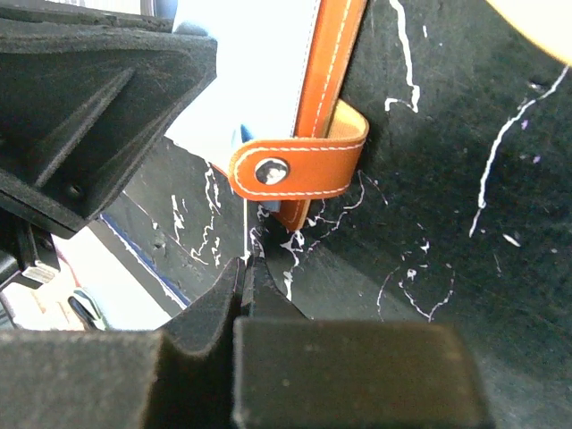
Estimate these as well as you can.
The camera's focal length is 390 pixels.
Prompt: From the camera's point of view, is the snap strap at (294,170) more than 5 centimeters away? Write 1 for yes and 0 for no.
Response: 1

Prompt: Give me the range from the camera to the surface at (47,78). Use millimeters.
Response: 106 millimeters.

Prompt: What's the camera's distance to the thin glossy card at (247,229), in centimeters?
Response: 19.5 centimeters.

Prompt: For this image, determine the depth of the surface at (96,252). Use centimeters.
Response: 48.3 centimeters.

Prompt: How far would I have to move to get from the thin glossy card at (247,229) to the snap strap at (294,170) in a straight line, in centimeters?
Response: 8.6 centimeters.

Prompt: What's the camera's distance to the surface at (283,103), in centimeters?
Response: 13.0 centimeters.

